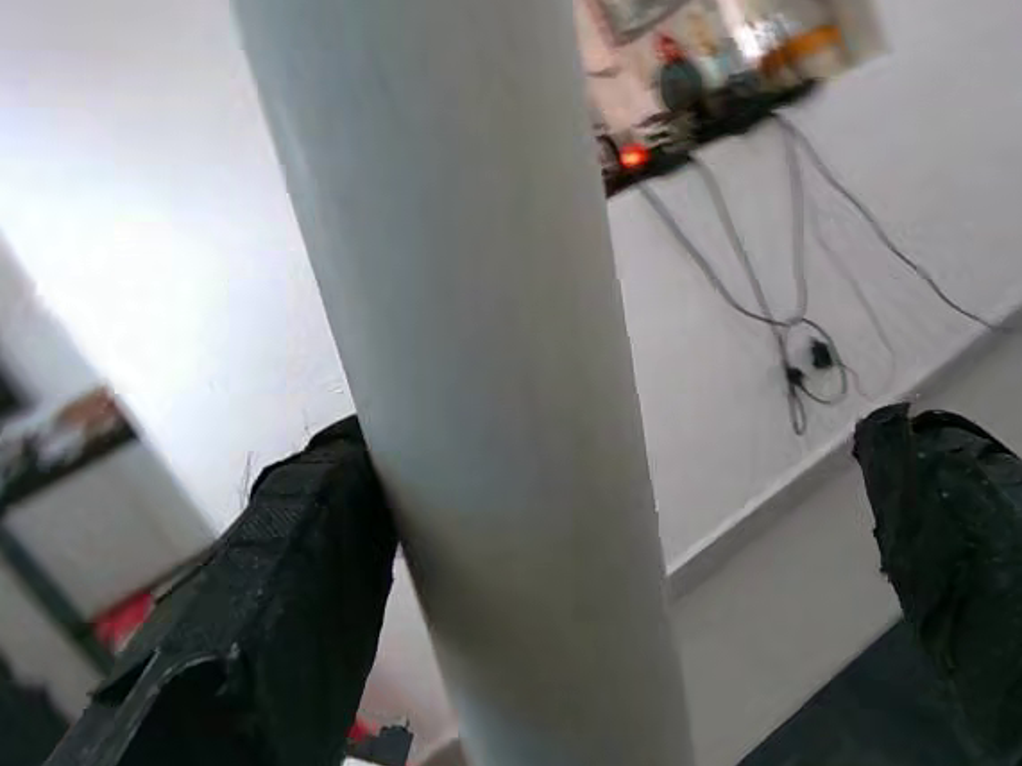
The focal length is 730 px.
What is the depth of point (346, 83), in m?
0.06
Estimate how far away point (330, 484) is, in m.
0.08
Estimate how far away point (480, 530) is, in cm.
7.9
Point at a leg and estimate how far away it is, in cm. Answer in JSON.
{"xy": [466, 385], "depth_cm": 7.4}
